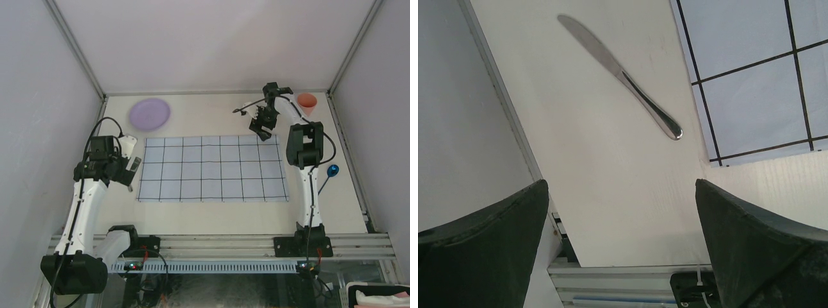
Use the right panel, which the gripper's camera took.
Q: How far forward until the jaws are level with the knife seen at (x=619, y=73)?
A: Around 0.16 m forward.
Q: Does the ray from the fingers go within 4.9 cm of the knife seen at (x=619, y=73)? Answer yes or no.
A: Yes.
